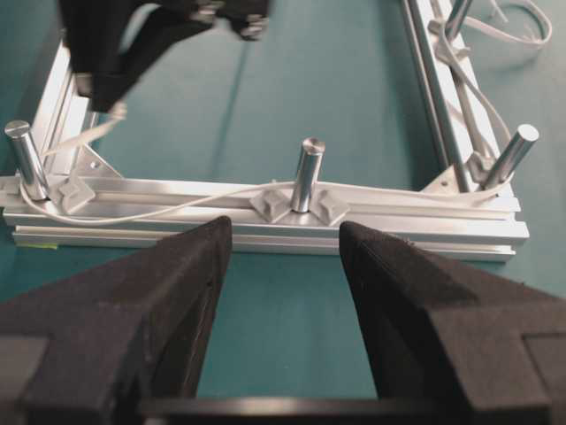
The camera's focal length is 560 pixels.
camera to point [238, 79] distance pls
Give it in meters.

Around 0.440 meters.

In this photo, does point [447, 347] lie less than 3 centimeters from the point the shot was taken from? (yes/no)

No.

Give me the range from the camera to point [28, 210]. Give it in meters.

Point [28, 210] sits about 0.313 meters away.

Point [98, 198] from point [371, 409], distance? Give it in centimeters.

About 28.5 centimeters, straight-line.

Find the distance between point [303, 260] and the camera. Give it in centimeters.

The depth is 34.9 centimeters.

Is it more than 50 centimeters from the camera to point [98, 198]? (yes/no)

No.

